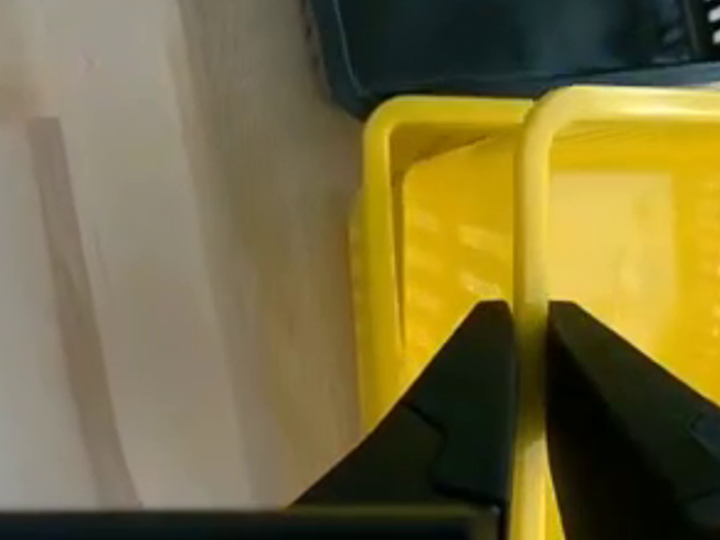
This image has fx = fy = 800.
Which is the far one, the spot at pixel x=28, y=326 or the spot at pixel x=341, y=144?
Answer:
the spot at pixel x=28, y=326
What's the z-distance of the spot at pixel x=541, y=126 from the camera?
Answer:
approx. 0.097 metres
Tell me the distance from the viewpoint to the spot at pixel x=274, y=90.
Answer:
approx. 0.199 metres
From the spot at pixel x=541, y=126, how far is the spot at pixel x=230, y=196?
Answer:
approx. 0.111 metres
